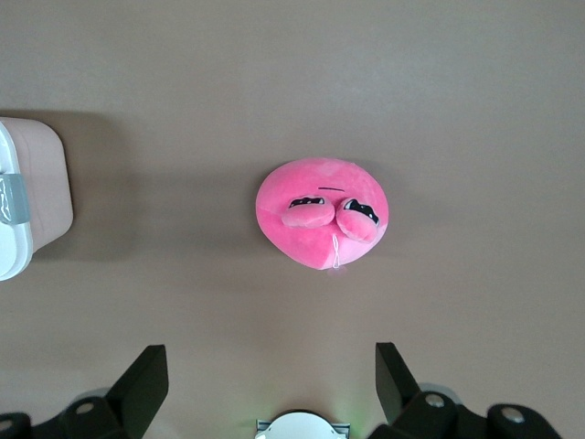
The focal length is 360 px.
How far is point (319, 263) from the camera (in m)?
0.48
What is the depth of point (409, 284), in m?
0.61
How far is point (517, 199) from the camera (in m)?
0.56
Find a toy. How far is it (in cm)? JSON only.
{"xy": [322, 209], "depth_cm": 40.0}
